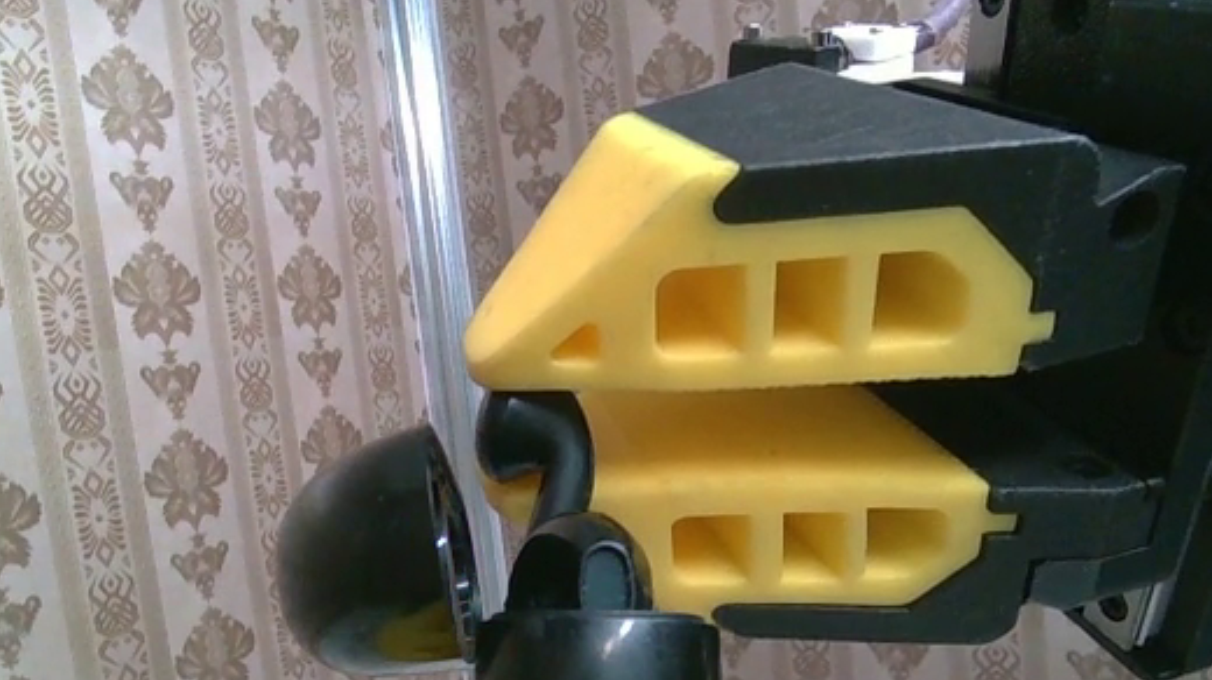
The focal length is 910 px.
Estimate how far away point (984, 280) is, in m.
0.10
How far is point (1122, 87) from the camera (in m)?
0.10
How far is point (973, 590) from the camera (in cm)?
11.4
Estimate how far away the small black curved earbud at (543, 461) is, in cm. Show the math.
Actual size ≈ 1.4 cm
Opposite edges: (478, 461), (593, 461)
Size in pixels = 593 − 478 = 115 px
Distance from the camera = focal length × actual size / size in pixels = 910 × 1.4 / 115 = 11.1 cm
